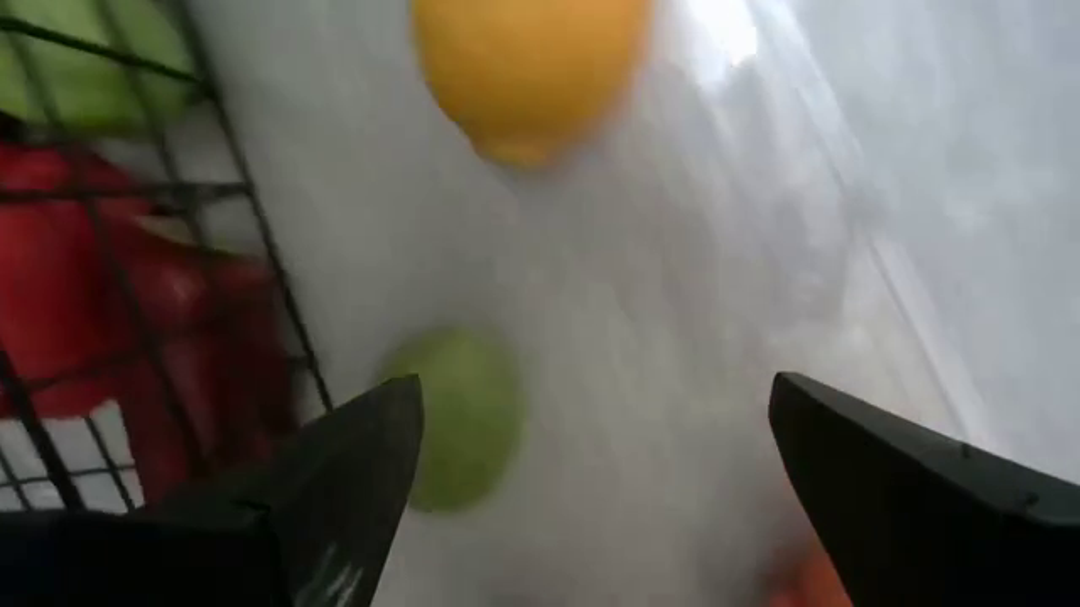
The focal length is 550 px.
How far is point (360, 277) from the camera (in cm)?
16.9
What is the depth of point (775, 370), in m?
0.153
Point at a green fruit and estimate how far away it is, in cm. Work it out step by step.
Location: (448, 413)
Opposite edges: (438, 327), (479, 499)
Size in pixels = √((479 − 438)² + (499 − 327)²) = 177 px
Real size ≈ 5.9 cm
Distance from the camera = focal length × real size ÷ size in pixels = 550 × 5.9 ÷ 177 = 18.3 cm
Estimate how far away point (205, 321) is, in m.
0.155
